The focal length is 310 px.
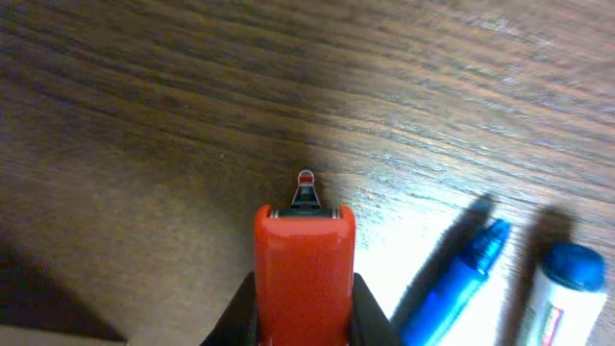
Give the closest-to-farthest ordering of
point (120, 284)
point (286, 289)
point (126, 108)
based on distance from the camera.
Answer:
point (286, 289) → point (126, 108) → point (120, 284)

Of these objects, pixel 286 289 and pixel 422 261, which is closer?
pixel 286 289

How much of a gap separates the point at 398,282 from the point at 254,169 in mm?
64

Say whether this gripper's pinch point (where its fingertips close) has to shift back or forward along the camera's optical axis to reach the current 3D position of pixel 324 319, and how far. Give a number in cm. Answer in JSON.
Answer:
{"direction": "back", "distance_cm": 2.4}

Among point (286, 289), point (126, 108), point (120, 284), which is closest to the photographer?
point (286, 289)

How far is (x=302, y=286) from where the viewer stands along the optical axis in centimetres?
6.9

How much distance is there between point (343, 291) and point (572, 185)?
0.078 m

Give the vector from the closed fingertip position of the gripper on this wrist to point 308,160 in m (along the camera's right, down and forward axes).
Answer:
(0.001, -0.038, 0.001)

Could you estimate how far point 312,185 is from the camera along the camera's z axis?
0.309ft

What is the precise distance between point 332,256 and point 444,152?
49 mm

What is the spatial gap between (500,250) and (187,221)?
0.328ft

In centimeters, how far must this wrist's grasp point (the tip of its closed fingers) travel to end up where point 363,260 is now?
2.4

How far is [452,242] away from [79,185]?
127mm

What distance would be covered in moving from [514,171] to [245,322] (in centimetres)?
8.6

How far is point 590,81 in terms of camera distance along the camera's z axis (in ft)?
0.270

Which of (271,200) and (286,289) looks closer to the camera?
(286,289)

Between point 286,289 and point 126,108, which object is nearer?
point 286,289

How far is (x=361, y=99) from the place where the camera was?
88 mm

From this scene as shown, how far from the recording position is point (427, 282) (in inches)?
4.28

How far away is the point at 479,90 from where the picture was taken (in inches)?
3.35

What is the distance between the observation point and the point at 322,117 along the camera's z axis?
0.091 metres

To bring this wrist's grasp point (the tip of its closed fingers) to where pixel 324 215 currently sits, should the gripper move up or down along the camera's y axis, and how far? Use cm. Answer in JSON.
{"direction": "up", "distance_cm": 2.5}

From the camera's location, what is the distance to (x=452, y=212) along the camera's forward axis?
99 millimetres

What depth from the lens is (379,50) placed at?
83 mm

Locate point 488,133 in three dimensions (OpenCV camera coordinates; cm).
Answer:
(5.3, -1.1, 8.9)

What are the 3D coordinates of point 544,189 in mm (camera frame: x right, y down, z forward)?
(73, 5, 94)

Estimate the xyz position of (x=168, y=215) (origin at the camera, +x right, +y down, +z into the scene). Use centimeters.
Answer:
(-4.7, 1.5, 10.7)
